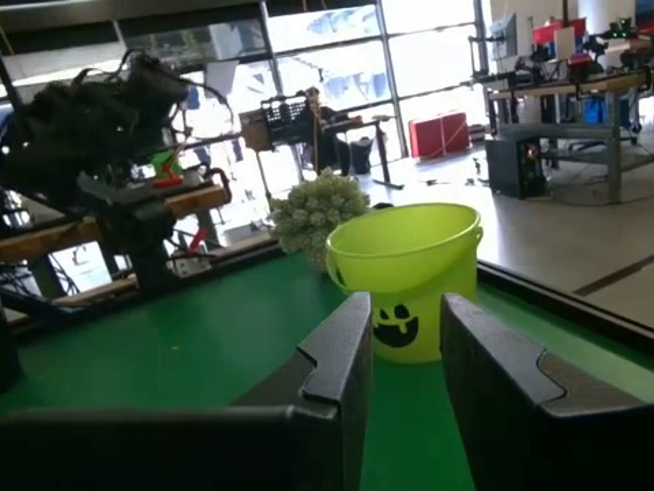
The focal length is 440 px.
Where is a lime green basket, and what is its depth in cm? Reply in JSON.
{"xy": [413, 251], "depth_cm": 30.2}
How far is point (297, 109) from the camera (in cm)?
325.6
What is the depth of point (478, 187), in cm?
351.3
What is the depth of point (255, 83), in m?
3.578
